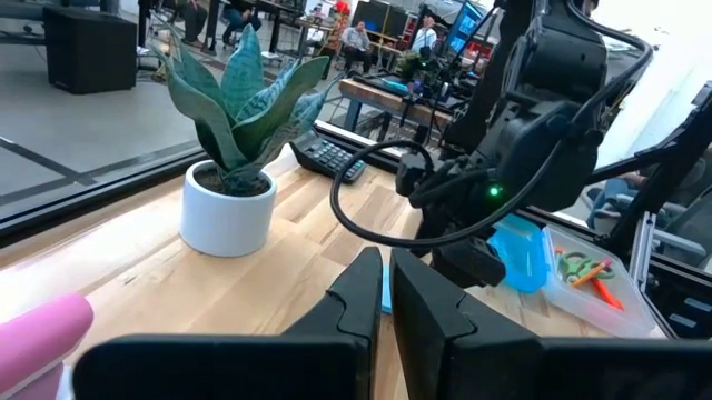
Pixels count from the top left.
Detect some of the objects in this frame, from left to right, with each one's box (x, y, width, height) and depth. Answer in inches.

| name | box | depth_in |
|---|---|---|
| wooden workbench | [0, 150, 605, 250] | 13.8 |
| pink bottle | [0, 294, 93, 106] | 7.1 |
| black speaker box | [43, 7, 94, 87] | 101.6 |
| potted snake plant | [161, 24, 167, 233] | 12.7 |
| black calculator | [290, 132, 76, 51] | 27.1 |
| wooden workbench | [339, 79, 113, 52] | 72.1 |
| clear plastic container | [542, 227, 114, 111] | 18.7 |
| orange marker | [591, 278, 32, 32] | 21.9 |

